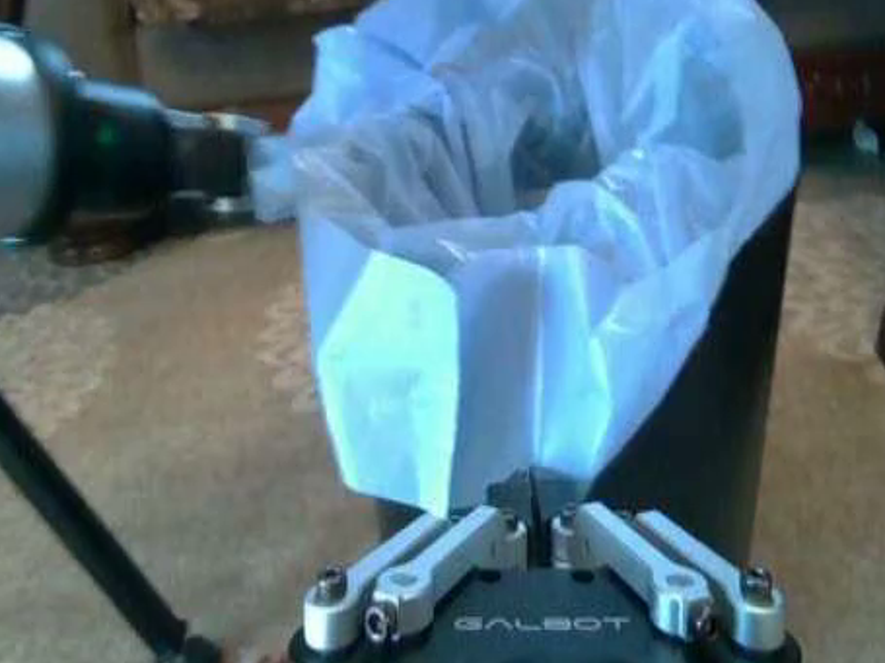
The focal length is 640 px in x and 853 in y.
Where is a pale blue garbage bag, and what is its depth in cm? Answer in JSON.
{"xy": [545, 142], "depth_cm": 38.3}
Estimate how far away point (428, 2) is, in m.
0.360
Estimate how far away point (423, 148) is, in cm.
35.7
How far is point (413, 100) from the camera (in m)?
0.372
